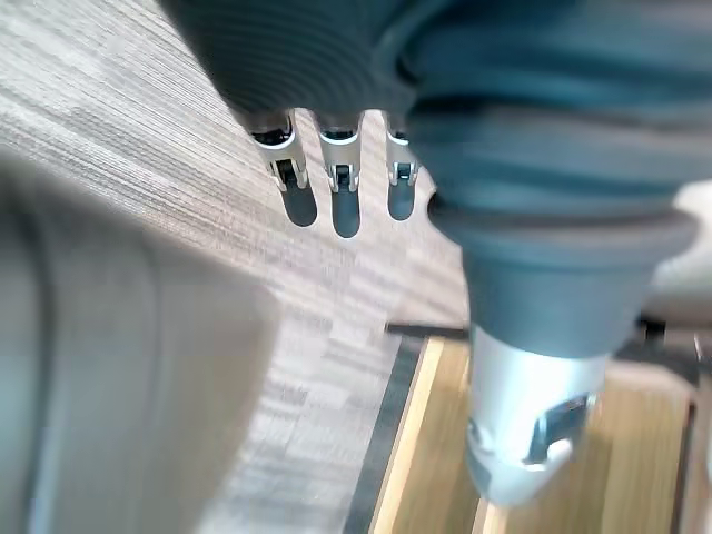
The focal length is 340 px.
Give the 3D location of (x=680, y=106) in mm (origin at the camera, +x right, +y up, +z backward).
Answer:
(37, 20, -39)

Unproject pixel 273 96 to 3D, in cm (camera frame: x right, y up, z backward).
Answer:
(-2.0, 3.8, -7.2)

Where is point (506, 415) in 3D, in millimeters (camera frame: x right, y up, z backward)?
(27, -27, -64)

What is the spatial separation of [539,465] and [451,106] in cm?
6.7

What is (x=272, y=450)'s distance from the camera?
1.661ft

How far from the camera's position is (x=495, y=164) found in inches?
1.79

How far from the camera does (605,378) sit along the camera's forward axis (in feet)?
1.068

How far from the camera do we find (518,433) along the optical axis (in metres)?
0.064

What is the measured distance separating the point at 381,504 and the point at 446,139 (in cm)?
56.4

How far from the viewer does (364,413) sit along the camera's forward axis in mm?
584

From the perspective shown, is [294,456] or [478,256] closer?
[478,256]

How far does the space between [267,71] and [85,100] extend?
20.24 inches

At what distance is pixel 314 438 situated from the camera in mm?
539

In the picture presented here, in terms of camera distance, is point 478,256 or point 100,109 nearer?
point 478,256

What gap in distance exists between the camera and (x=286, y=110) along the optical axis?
0.082m

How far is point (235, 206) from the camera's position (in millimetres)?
499

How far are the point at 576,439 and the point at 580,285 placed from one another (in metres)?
0.034

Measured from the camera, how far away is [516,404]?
6.2 cm

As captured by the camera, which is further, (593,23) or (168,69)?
(168,69)

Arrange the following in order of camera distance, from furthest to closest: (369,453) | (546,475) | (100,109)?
(369,453), (100,109), (546,475)

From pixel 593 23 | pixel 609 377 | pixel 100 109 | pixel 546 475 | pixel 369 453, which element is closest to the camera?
pixel 593 23

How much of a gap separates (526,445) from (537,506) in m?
0.387

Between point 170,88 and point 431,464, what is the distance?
0.660 meters
